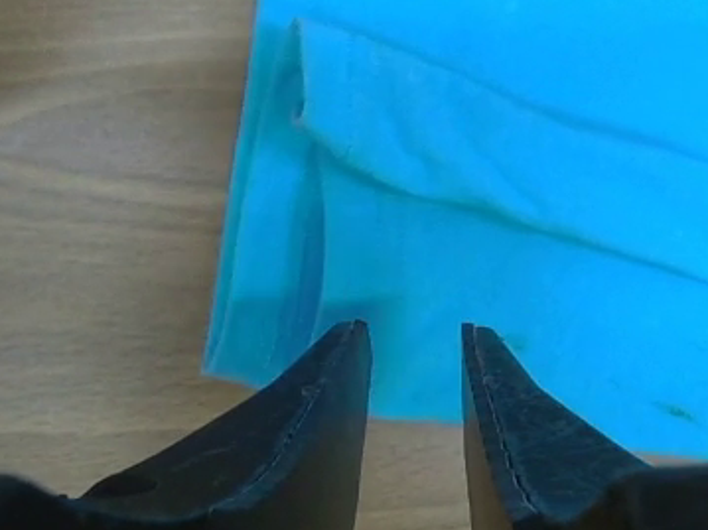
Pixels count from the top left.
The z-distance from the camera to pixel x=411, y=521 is 198 mm.
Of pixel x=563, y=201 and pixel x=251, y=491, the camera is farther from pixel x=563, y=201.
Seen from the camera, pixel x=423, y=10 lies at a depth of 175 mm.
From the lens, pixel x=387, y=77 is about 163 mm away.
